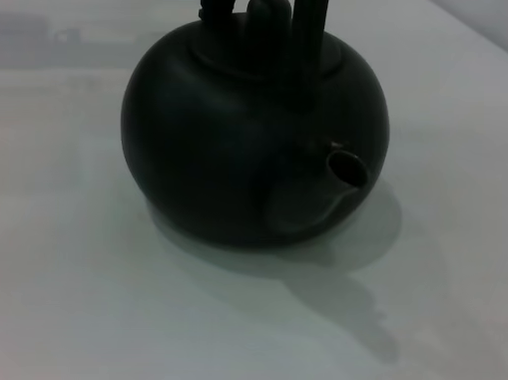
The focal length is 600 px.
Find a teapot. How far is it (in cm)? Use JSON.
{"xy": [252, 137], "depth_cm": 25.0}
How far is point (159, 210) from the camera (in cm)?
32.3
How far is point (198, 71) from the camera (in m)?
0.264
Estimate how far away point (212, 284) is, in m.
0.284
